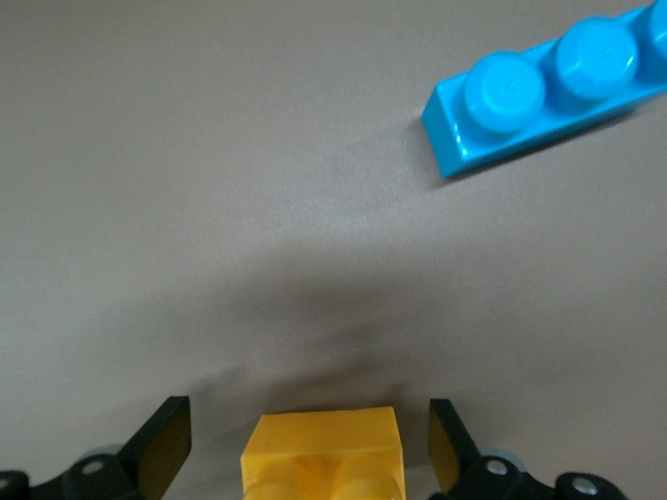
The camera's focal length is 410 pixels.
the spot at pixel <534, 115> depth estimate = 132 mm
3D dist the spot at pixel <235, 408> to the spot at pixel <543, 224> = 167 mm
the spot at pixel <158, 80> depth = 188 mm
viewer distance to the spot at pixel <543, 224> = 184 mm
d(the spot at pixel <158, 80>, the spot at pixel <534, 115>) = 163 mm
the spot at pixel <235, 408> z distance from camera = 190 mm
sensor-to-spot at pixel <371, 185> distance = 186 mm
